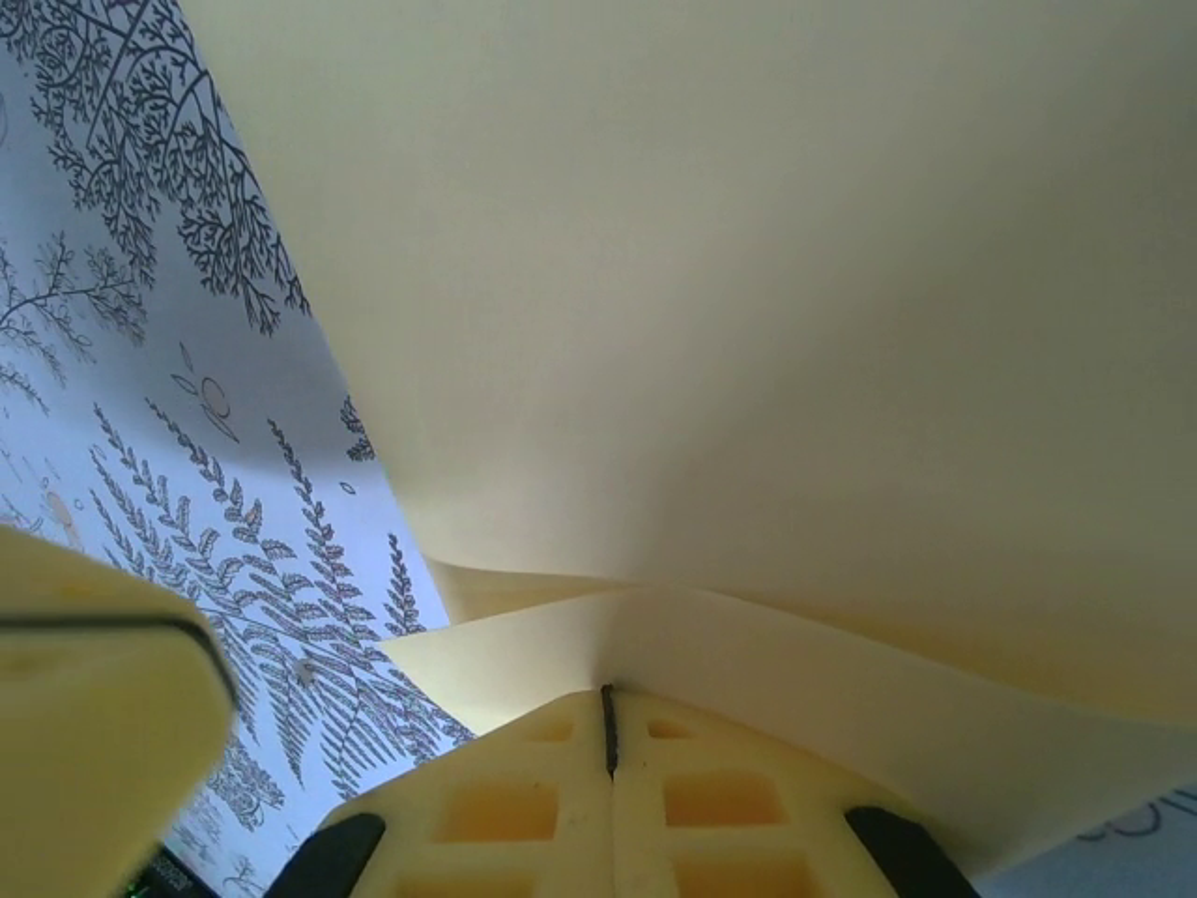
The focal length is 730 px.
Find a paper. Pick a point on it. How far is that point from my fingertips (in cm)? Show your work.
Where the fingertips would meet: pixel (613, 726), depth ≈ 9.3 cm
Paper: pixel (1012, 771), depth ≈ 6.1 cm
Forward = object depth - fingertip depth = 6.1 - 9.3 = -3.2 cm
Right of the fingertips ≈ 3.3 cm
Down from the fingertips ≈ -0.8 cm
Straight-line distance = sqrt(forward^2 + right^2 + down^2) = sqrt((-3.2)^2 + 3.3^2 + (-0.8)^2) = 4.7 cm
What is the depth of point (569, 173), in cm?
6.5
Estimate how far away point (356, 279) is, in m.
0.088
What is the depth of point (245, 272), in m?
0.102
